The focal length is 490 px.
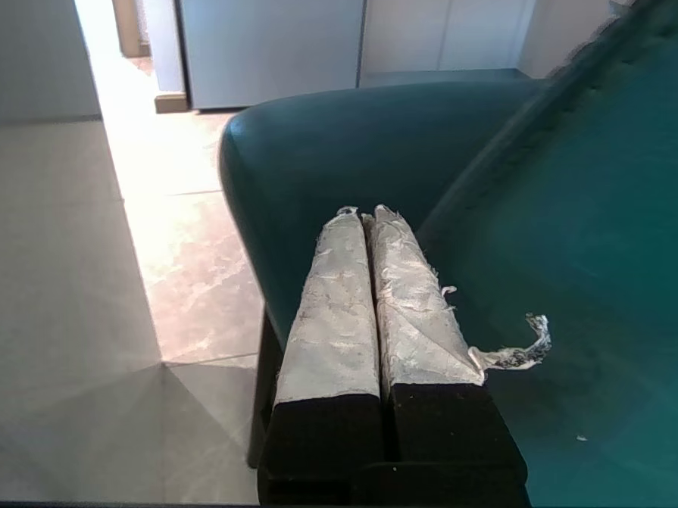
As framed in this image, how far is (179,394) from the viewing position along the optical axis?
902 millimetres

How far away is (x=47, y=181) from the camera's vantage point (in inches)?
15.04

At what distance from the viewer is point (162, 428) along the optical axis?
0.840 m

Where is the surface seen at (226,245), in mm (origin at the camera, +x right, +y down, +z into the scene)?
(-290, -21, 1258)

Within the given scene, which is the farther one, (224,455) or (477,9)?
(477,9)

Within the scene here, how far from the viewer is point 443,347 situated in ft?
0.287

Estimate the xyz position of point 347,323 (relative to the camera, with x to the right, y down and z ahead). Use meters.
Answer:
(0.001, 0.013, 0.091)

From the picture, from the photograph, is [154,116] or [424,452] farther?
[154,116]

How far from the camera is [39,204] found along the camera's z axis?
356 millimetres

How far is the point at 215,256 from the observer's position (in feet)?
4.006

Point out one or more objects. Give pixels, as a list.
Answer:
- teal leather [629, 241]

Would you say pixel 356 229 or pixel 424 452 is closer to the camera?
pixel 424 452

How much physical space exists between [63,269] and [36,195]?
0.074 m

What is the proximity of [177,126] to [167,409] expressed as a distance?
46.03 inches

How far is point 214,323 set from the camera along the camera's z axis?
1046 millimetres

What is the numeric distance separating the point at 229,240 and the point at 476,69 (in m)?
1.426

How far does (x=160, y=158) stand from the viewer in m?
1.549

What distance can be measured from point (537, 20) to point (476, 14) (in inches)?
10.11
